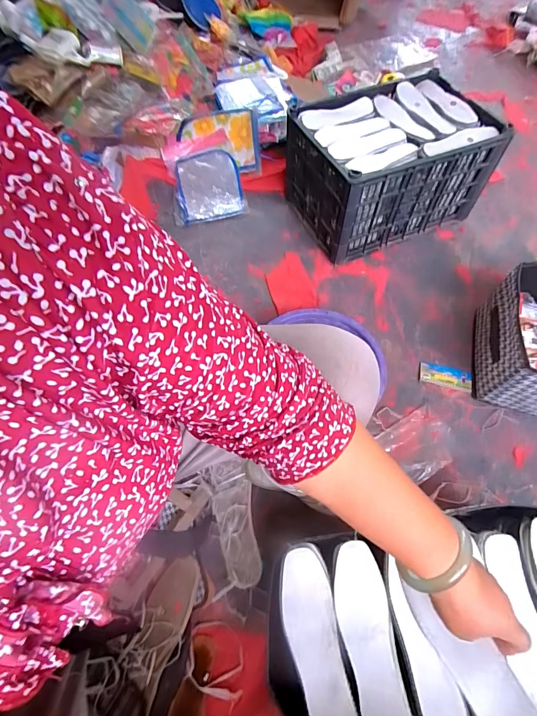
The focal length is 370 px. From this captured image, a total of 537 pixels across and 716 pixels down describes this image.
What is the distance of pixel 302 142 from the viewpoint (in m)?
1.022

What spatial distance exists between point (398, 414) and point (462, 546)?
20.87 inches

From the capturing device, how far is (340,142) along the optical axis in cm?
94.9

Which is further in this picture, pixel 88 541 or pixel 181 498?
pixel 181 498

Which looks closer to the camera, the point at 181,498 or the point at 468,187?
the point at 181,498

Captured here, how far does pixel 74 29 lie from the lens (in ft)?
4.504

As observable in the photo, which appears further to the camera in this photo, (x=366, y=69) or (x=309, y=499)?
(x=366, y=69)

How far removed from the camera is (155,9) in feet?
5.259

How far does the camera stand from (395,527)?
31.9cm

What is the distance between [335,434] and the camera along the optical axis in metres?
0.308

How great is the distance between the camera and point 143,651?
637 mm

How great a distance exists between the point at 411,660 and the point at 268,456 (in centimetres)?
40.5

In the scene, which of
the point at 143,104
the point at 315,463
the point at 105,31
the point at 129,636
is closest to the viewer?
the point at 315,463

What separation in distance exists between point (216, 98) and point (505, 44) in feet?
4.629

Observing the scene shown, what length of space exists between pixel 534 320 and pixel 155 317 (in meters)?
0.995

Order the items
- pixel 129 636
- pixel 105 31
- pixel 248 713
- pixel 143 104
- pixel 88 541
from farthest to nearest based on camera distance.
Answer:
pixel 105 31
pixel 143 104
pixel 129 636
pixel 248 713
pixel 88 541

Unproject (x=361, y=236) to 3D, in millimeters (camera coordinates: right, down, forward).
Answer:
(266, -347, 1055)

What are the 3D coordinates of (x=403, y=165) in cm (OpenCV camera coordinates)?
(33.1, -47.0, 90.2)

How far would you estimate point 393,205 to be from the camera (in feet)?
3.259

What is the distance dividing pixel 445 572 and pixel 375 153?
95.4 cm

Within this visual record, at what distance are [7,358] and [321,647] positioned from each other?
0.532 m

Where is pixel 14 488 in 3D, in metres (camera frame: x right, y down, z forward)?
(-0.123, 0.063, 0.179)

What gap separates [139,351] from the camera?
191 mm
